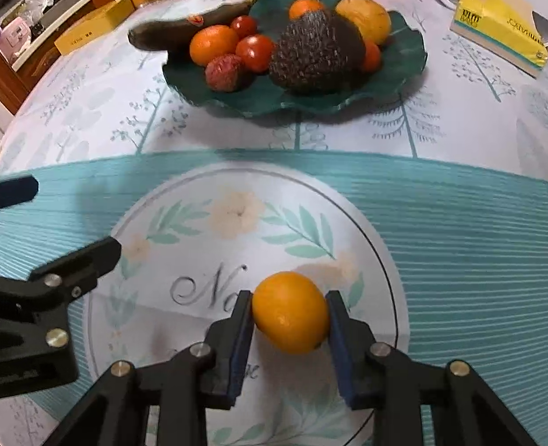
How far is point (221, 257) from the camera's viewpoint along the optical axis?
0.151m

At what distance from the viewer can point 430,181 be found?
0.495 ft

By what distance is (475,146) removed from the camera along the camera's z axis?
157mm

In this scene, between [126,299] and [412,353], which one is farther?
[126,299]

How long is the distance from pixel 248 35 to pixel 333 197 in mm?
195

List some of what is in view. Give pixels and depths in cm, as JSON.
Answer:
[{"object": "green plate", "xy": [402, 68], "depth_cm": 16.9}, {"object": "small orange", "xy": [290, 312], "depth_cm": 10.2}]

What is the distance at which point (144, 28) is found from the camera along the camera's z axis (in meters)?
0.158

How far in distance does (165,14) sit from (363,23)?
1.173 feet

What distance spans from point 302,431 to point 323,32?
0.233m

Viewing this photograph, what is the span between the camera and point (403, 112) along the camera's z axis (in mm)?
176

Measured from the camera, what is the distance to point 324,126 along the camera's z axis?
0.583ft

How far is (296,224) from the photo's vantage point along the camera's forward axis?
15.2 centimetres

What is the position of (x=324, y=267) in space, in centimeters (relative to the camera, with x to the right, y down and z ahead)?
(2.7, 2.4, 14.1)

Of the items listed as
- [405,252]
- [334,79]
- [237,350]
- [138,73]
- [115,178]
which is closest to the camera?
[237,350]

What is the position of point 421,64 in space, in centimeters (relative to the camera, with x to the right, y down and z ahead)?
(11.2, -12.4, 16.1)

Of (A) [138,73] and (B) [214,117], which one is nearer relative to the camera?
(B) [214,117]

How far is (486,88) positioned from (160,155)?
306 mm

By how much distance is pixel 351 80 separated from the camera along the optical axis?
6.58 inches
